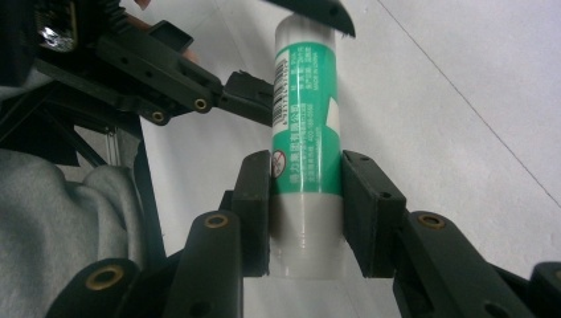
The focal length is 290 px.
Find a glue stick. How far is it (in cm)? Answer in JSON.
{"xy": [306, 199], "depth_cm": 8.3}
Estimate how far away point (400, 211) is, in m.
0.070
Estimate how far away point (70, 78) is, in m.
0.118
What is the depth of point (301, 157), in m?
0.084
